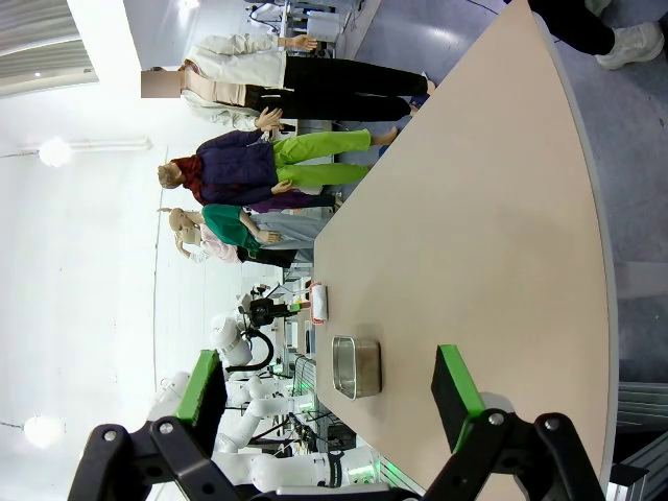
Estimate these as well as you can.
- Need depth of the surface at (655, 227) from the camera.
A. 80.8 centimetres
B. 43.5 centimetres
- A.
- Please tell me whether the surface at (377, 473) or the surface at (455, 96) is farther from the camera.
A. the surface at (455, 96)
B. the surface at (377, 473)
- B.
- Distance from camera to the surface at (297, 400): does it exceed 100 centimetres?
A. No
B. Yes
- B.
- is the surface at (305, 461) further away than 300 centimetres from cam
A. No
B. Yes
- A.
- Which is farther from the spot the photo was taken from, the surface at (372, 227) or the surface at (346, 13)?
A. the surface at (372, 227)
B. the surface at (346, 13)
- B.
